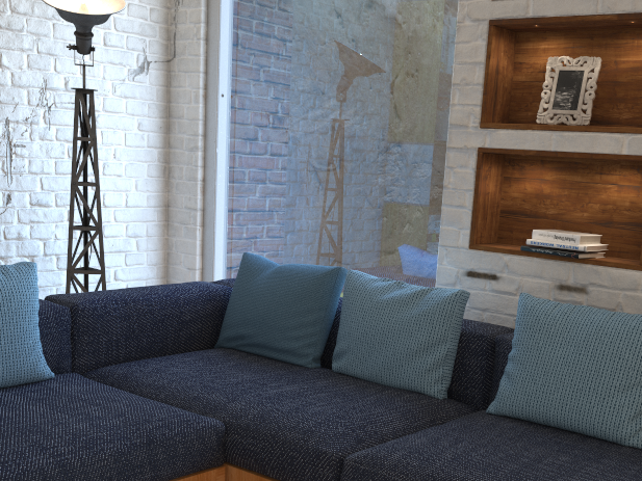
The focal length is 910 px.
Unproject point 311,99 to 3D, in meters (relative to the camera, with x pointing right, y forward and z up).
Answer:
(-0.04, 4.27, 0.63)

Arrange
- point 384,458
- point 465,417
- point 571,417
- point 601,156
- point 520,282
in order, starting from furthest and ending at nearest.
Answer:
point 520,282
point 601,156
point 465,417
point 571,417
point 384,458

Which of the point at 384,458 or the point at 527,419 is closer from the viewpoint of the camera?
the point at 384,458

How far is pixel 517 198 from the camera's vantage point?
3474 mm

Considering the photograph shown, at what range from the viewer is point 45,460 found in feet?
7.60

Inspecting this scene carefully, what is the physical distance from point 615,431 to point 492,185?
1.21 metres

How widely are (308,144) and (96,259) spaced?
3.89 ft

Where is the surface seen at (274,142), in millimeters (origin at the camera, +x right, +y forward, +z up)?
(-219, 4441, 454)

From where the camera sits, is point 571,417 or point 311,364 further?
point 311,364

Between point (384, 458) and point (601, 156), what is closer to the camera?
point (384, 458)

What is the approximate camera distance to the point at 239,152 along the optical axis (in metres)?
4.59

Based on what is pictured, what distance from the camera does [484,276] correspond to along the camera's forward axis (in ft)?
11.1

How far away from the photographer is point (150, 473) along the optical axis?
2528mm

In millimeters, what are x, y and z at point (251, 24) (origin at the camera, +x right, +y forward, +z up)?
(-323, 4507, 1005)

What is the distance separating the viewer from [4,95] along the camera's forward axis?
411cm

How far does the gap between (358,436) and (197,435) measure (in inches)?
18.9

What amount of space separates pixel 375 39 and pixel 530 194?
105cm

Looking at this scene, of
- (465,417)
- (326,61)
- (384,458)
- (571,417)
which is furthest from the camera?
(326,61)

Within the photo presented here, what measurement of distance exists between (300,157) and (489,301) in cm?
135

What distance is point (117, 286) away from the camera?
462 centimetres

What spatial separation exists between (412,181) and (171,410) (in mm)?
1635

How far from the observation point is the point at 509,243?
11.5 ft

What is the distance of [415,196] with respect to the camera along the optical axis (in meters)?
3.91
